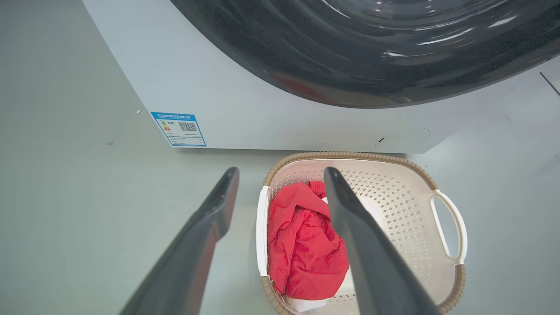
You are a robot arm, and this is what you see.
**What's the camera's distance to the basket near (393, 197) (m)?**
0.419 m from the camera.

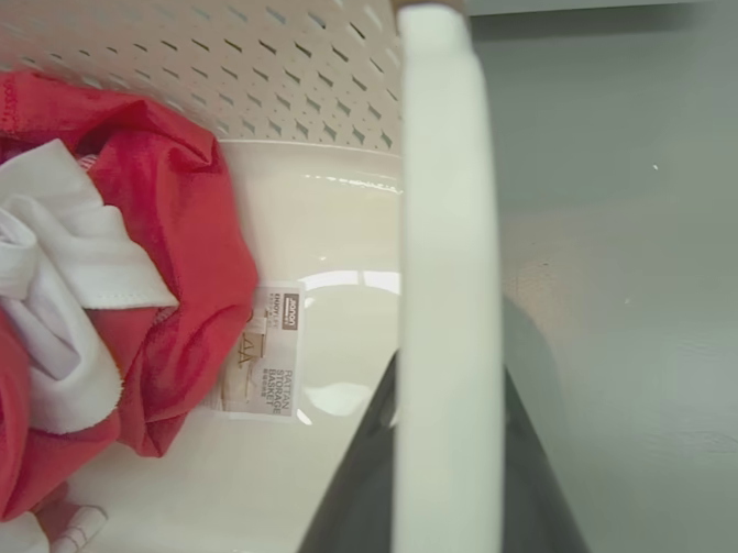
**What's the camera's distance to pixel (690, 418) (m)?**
0.182 m from the camera.

